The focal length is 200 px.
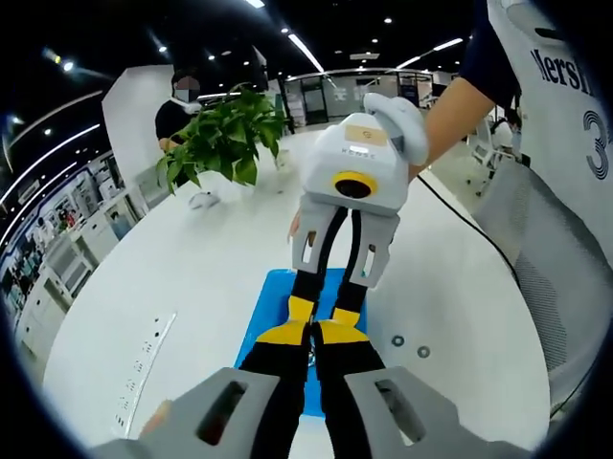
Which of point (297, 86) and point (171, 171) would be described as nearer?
point (171, 171)

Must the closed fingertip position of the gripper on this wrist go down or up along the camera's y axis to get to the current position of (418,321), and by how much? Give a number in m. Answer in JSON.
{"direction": "down", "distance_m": 0.055}

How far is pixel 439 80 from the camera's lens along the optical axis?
3695 millimetres

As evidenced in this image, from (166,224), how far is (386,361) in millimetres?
733

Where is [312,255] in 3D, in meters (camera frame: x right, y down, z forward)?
(0.002, 0.020, 0.161)

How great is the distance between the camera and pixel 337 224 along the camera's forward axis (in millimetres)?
174

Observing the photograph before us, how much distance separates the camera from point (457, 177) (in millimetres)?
2271

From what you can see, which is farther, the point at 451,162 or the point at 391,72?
the point at 391,72

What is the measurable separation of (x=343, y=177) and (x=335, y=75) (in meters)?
6.48

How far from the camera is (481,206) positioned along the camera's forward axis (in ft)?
1.06

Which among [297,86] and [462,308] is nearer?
[462,308]

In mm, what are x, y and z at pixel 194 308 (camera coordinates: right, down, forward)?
(-191, 128, 278)

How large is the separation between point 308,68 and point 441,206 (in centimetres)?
616.5

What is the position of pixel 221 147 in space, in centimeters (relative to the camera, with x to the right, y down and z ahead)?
(-21.4, -20.1, 42.5)

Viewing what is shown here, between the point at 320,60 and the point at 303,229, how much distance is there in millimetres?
6099

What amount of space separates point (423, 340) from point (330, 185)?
0.685 feet

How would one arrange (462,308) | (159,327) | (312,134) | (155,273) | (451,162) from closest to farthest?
(462,308), (159,327), (155,273), (312,134), (451,162)

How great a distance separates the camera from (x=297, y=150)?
39.98 inches

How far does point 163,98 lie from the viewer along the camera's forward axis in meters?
1.93

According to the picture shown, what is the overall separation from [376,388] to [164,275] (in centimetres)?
46.7

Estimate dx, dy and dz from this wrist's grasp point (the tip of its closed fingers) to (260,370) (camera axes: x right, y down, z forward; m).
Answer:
(-0.021, -0.009, -0.057)

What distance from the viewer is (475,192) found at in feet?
6.13

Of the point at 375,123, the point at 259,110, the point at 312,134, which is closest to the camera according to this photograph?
the point at 375,123

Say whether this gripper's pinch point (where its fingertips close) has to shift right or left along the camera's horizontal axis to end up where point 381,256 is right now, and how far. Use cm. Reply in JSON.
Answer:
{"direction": "right", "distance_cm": 5.3}

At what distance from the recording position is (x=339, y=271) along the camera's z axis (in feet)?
0.78

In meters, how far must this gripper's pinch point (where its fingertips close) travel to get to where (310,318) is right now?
0.04

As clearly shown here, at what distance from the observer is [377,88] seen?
4.67 metres
